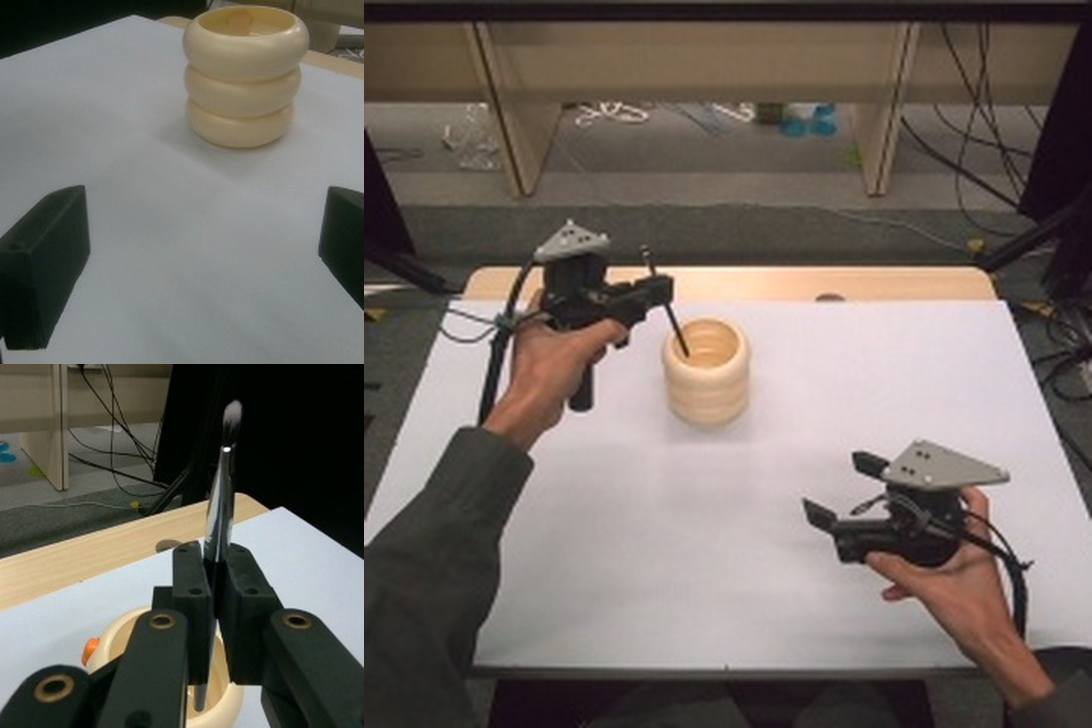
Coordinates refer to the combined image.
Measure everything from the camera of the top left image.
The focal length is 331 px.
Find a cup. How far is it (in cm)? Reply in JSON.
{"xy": [246, 74], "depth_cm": 24.8}
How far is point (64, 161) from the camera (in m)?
0.301
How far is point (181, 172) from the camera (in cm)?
28.4
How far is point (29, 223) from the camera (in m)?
0.077
